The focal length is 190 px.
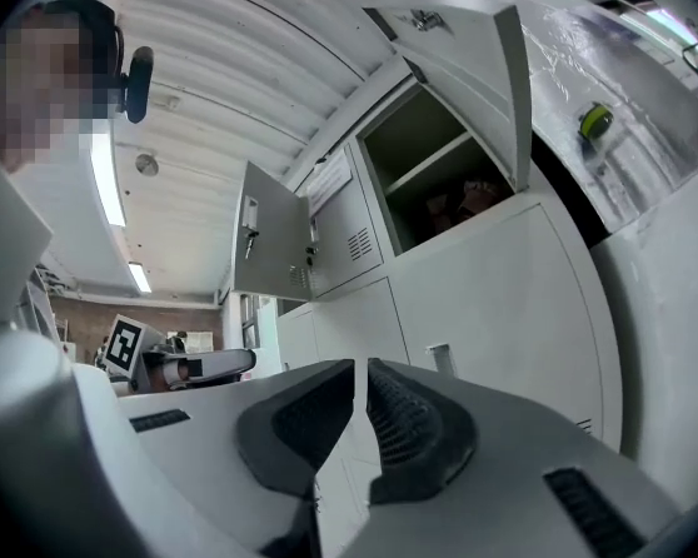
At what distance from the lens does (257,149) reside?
4.575 ft

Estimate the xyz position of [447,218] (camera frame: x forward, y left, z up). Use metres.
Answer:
(0.400, -0.232, 0.143)

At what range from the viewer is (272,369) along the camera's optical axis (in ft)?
5.342

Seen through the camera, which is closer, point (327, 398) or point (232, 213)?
point (327, 398)

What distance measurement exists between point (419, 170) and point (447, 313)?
1.115ft

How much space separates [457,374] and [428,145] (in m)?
0.688

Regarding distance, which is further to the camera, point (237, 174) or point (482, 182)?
point (237, 174)

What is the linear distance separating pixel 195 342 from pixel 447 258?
5.269 m

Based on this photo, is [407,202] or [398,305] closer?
[398,305]

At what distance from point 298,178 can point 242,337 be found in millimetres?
3521

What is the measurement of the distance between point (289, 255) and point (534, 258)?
0.567 metres

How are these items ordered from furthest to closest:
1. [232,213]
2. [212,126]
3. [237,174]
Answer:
[232,213]
[237,174]
[212,126]

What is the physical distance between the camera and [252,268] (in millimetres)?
434

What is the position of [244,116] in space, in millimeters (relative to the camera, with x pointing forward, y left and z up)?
(1085, 839, 1235)

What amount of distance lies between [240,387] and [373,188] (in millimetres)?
458

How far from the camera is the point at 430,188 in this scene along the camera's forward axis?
0.456 meters

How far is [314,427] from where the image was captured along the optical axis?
0.248 feet

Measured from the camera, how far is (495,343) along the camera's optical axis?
22.4cm

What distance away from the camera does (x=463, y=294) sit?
0.877 feet

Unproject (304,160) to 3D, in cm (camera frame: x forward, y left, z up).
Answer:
(146.0, 40.1, 102.2)

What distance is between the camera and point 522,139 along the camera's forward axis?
13.1cm

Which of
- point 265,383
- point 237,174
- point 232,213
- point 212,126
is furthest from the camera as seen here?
point 232,213

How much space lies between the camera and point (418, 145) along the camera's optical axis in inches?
21.13
